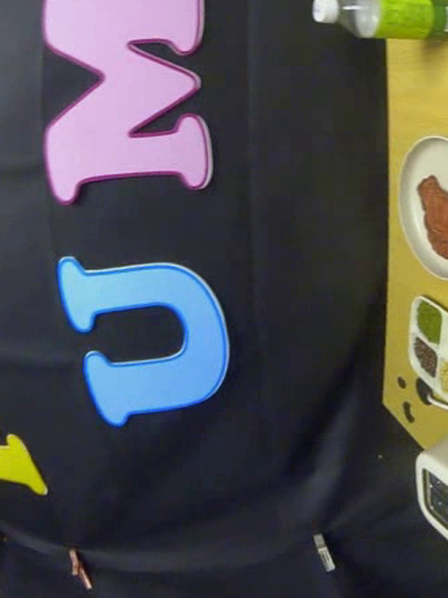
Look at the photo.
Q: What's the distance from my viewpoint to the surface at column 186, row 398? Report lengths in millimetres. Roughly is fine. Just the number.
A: 833
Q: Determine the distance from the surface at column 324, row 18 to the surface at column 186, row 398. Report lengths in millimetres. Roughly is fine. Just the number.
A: 689
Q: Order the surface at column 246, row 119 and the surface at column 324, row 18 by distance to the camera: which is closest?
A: surface at column 324, row 18
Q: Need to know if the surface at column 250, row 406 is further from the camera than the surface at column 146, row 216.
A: yes
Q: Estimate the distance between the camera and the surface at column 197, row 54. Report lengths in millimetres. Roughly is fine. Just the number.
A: 588
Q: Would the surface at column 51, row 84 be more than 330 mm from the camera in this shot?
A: yes
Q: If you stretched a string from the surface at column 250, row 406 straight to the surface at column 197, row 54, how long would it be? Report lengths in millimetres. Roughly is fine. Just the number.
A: 642
